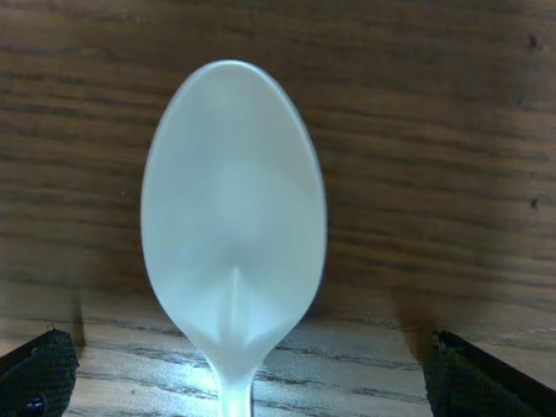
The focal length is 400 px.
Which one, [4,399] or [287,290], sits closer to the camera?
[4,399]

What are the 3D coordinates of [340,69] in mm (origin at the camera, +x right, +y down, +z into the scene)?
(13, -30, 88)

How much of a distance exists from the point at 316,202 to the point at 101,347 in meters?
0.065

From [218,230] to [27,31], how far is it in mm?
60

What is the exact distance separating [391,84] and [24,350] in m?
0.094

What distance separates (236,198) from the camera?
8.5 cm

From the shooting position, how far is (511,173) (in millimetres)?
95

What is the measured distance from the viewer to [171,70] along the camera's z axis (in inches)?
3.37

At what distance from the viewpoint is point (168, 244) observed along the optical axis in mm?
87

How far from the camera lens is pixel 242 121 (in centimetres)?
8.3

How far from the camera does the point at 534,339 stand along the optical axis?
0.103 m

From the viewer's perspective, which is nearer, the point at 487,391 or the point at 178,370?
the point at 487,391

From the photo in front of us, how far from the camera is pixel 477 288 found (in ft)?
0.327

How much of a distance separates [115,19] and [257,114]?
0.121 feet

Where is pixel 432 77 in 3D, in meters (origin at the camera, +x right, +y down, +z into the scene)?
(0.033, -0.028, 0.089)

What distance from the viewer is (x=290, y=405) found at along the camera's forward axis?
0.103 m

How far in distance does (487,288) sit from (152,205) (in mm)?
81

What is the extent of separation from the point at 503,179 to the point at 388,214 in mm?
27

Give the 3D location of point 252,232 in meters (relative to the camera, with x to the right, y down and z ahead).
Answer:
(-0.006, 0.005, 0.087)

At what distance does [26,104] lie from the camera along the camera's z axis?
85mm
